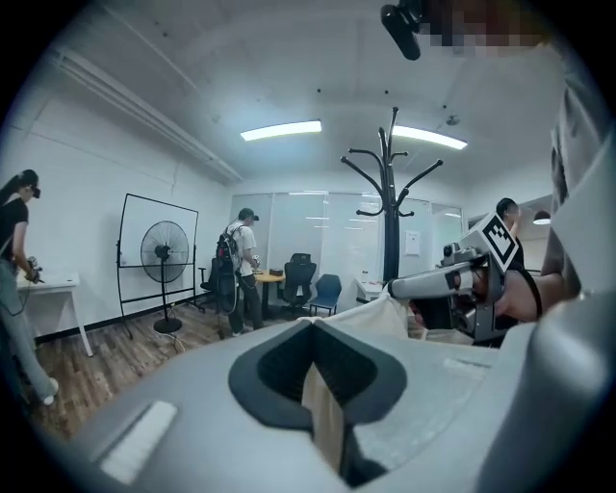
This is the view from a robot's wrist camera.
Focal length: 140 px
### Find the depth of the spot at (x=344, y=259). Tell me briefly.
From the viewpoint of this photo, the spot at (x=344, y=259) is 2689 millimeters away.

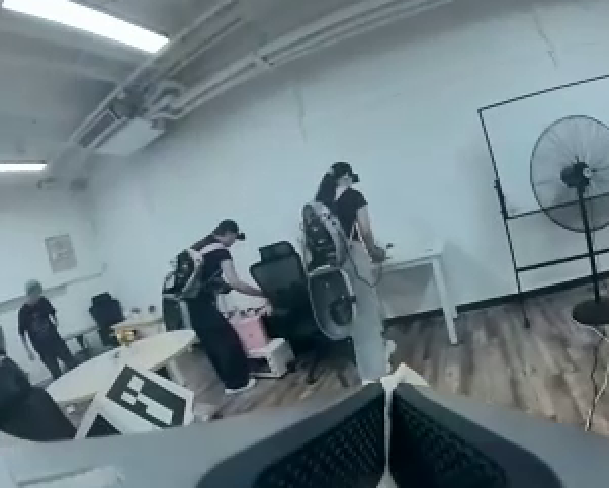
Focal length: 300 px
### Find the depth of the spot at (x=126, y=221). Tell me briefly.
From the viewpoint of this photo, the spot at (x=126, y=221) is 4665 millimeters away.

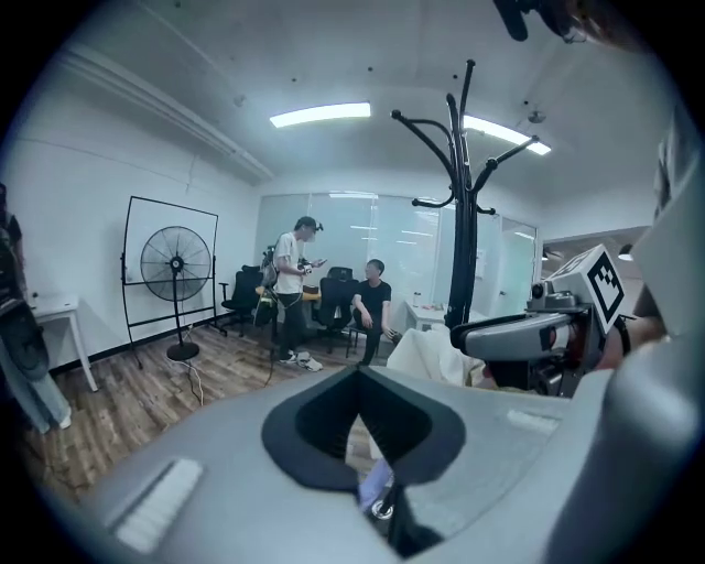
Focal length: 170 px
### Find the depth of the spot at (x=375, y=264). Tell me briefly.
From the viewpoint of this photo, the spot at (x=375, y=264) is 1851 millimeters away.

